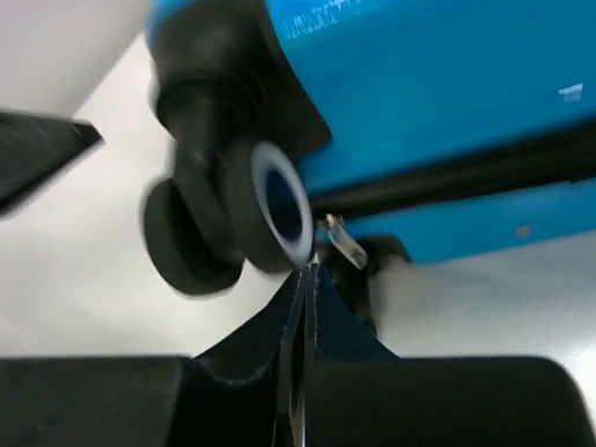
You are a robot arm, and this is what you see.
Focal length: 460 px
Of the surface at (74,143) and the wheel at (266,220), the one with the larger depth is the surface at (74,143).
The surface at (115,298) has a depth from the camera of 0.45 m.
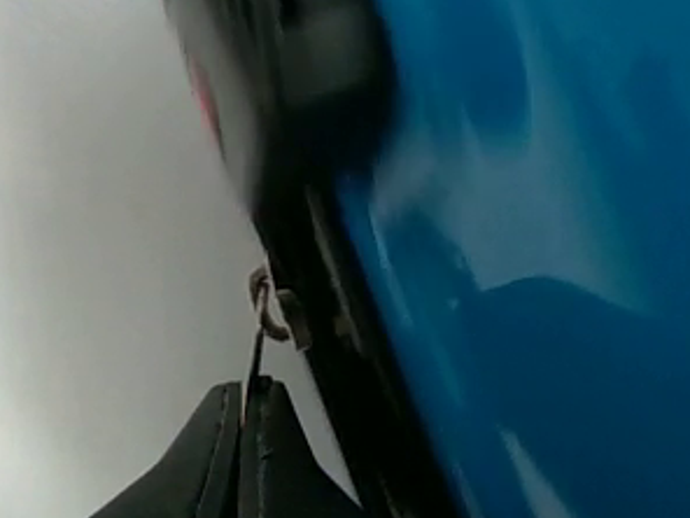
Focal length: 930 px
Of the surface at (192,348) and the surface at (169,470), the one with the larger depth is the surface at (192,348).
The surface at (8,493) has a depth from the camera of 0.24 m.
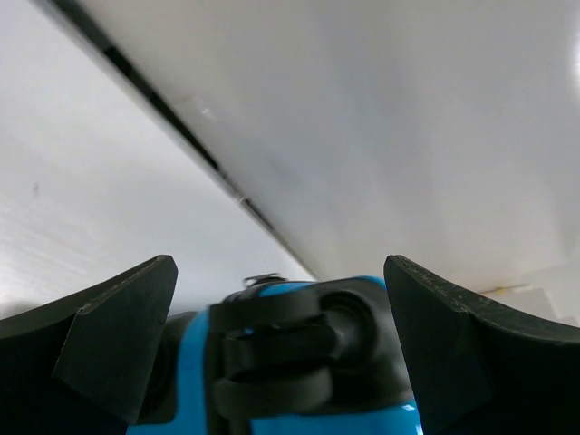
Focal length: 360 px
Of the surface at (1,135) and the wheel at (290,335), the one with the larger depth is the surface at (1,135).
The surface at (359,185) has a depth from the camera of 0.56 m.
